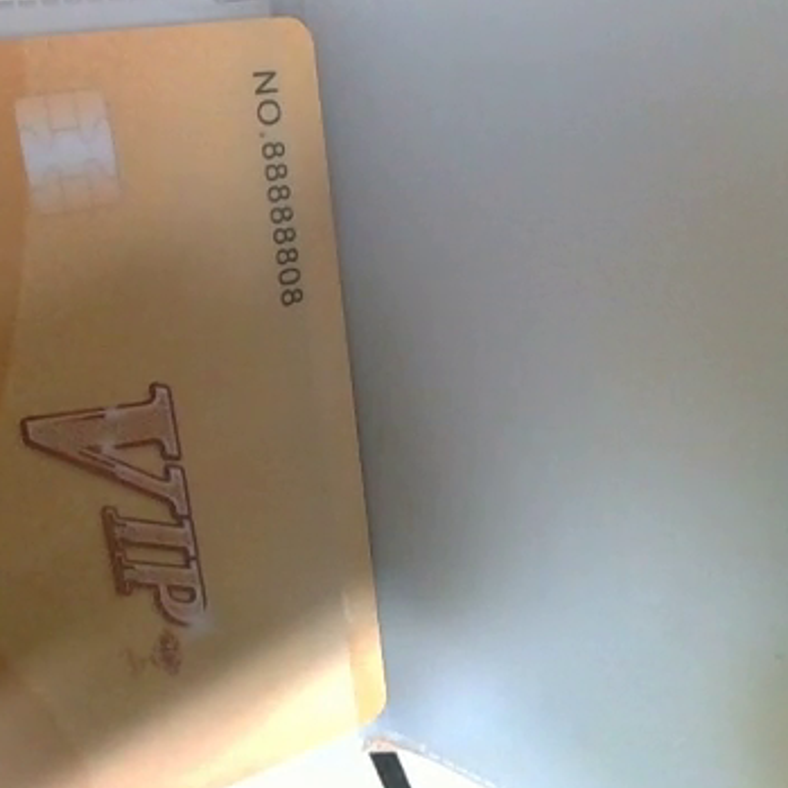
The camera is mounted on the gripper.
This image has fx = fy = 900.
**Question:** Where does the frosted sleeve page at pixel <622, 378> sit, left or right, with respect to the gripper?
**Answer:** right

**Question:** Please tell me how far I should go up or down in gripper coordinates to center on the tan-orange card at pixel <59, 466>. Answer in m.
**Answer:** 0.024 up

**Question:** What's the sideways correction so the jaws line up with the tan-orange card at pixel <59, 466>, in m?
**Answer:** 0.025 left

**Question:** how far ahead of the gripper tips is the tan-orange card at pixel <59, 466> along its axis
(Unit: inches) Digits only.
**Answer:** 0.2

